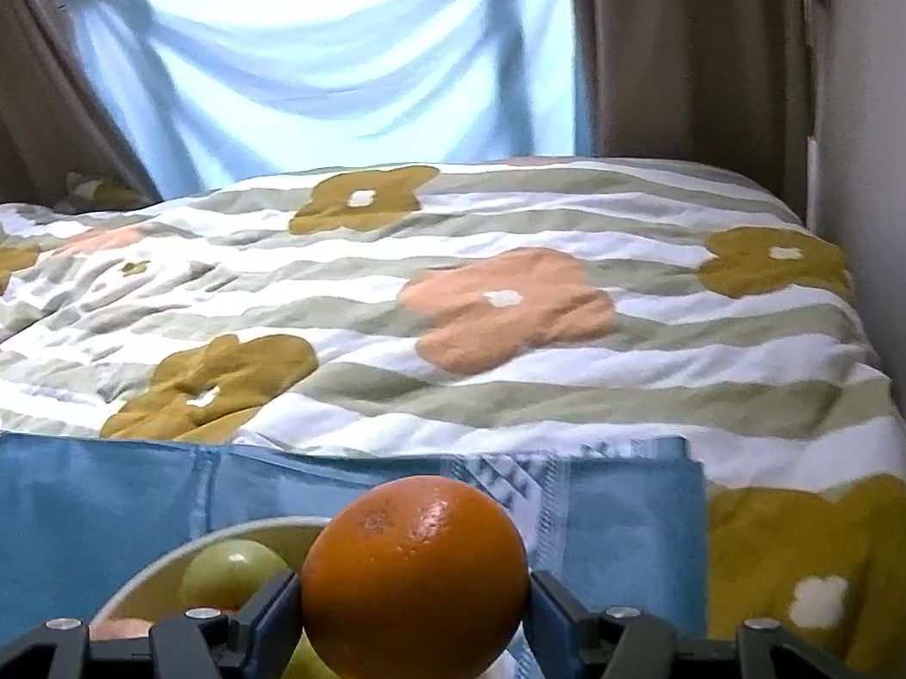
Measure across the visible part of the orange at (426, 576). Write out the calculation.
True span ≈ 5.0 cm
Endpoints: (333, 669), (498, 505)
Apparent span = √((498 - 333)² + (669 - 505)²) = 233 px
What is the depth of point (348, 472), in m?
0.380
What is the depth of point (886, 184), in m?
0.755
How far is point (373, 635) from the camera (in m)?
0.122
